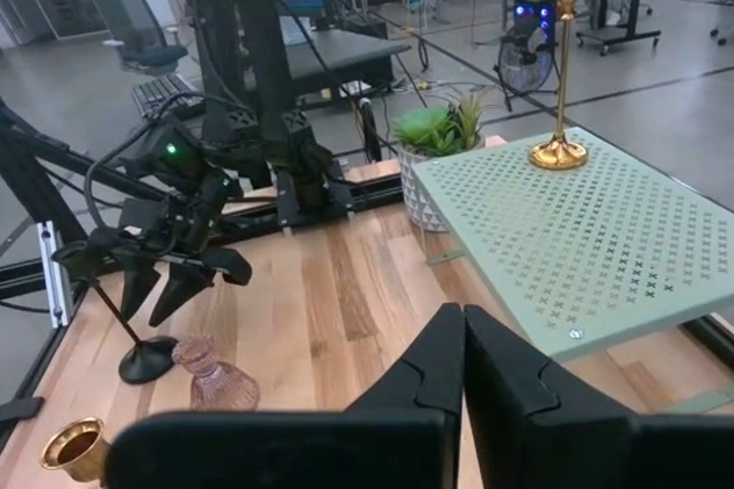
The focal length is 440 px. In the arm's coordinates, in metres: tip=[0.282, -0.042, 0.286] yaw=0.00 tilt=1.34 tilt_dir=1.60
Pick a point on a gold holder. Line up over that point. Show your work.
Gold holder: pixel (553, 155)
Going straight down, the gripper lands: below the image
Error right in the image: about 0.125 m
Error up in the image: about 0.387 m
Image right, in the arm's axes = (cos(yaw), sin(yaw)) = (cos(0.00), sin(0.00)) = (1.000, 0.000)
Image up, in the arm's axes = (-sin(yaw), cos(yaw)) = (0.000, 1.000)
Move = error right * image right + error up * image up = 0.125 * (1.000, 0.000) + 0.387 * (0.000, 1.000) = (0.125, 0.387) m
Target = tip + move = (0.282, -0.042) + (0.125, 0.387) = (0.407, 0.345) m
Length of the move = sqrt(0.125^2 + 0.387^2) = 0.407 m
Lined up before moving (within 0.02 m)? 0.407 >= 0.02, so no
